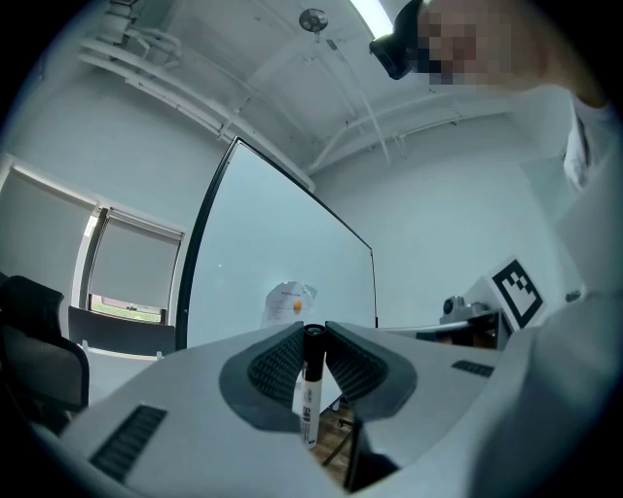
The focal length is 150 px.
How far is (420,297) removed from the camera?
1.182 metres

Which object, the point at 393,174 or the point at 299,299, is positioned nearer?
the point at 299,299

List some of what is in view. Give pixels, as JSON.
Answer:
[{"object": "marker", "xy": [309, 394]}]

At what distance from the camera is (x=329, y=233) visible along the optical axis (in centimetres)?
65.5

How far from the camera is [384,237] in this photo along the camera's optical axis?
5.104 feet

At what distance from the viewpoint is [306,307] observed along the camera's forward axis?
436 millimetres

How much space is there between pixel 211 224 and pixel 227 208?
0.053 m

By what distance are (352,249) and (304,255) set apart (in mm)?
465

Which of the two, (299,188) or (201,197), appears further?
(201,197)

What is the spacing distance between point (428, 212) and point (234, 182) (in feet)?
5.885

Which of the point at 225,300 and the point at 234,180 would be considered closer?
the point at 225,300

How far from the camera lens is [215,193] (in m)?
0.277

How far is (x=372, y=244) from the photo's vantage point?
162.0cm

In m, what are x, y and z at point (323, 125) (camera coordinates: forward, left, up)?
(1.879, -0.166, 1.922)

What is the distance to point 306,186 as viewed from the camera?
203.0cm

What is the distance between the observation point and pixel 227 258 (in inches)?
11.05

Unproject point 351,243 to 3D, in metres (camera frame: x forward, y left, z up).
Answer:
(0.863, -0.233, 0.036)

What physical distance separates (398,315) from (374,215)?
1168mm
